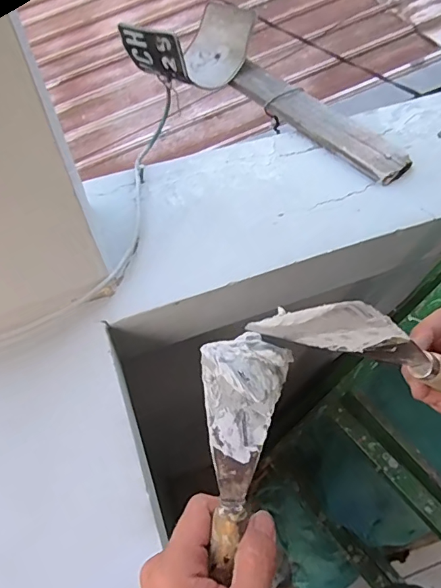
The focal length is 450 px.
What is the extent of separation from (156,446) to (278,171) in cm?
38.1

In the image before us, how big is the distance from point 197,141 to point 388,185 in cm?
171.5

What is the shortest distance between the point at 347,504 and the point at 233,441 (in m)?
0.729

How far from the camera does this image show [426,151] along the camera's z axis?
24.37 inches

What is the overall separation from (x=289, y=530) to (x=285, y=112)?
0.904 metres

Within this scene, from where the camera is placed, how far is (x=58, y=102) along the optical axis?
2592 millimetres

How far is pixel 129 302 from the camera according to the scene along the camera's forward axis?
49.8cm

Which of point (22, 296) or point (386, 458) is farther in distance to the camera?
point (386, 458)

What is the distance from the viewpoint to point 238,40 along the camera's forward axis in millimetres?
717

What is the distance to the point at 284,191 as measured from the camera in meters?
0.586

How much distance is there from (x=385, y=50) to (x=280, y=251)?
7.655ft

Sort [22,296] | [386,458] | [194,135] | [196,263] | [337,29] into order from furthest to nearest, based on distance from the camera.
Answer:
1. [337,29]
2. [194,135]
3. [386,458]
4. [196,263]
5. [22,296]

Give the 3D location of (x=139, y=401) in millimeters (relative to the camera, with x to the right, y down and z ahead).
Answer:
(-93, 124, 523)

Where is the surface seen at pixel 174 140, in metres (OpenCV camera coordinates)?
(-0.230, -0.762, 2.241)

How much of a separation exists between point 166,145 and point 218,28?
5.076 feet

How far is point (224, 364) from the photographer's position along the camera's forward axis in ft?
0.809

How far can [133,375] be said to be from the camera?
526 millimetres

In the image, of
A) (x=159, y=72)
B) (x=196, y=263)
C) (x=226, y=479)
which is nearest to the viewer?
(x=226, y=479)

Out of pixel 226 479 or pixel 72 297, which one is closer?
pixel 226 479

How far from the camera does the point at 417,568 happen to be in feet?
3.343

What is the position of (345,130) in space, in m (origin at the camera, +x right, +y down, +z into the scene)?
(0.176, -0.229, 0.633)

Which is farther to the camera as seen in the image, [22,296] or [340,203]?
[340,203]

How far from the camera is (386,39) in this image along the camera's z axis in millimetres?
2377
